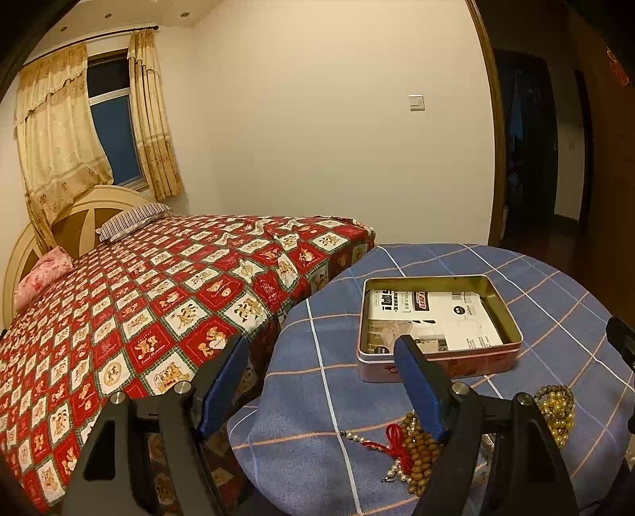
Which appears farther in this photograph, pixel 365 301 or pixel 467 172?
pixel 467 172

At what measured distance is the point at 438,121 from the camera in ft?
3.429

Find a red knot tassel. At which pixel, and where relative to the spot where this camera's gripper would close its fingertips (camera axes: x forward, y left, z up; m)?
(395, 446), offset (0.043, -0.069, -0.123)

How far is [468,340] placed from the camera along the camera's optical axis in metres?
0.271

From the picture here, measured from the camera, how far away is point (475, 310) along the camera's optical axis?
0.317 metres

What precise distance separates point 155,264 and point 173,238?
0.932 ft

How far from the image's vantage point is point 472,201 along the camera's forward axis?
117.2 cm

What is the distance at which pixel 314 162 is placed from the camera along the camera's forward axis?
5.280 feet

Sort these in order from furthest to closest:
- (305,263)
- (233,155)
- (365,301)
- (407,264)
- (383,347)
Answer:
(233,155) > (305,263) > (407,264) > (365,301) > (383,347)

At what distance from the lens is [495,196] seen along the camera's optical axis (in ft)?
3.524

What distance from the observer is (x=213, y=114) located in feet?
5.989

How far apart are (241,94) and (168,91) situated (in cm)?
82.0

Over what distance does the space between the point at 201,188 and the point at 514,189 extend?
3.518 metres

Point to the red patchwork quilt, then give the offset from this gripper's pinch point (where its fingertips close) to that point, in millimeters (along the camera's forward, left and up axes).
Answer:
(159, 286), offset (408, 420, 1)

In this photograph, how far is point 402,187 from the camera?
1.382 meters

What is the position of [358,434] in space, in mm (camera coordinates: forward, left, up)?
(197, -37, -156)

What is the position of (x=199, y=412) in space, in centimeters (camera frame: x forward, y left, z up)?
(6.3, 3.9, -4.5)

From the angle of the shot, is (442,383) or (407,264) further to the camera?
(407,264)

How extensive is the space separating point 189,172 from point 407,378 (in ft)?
8.394
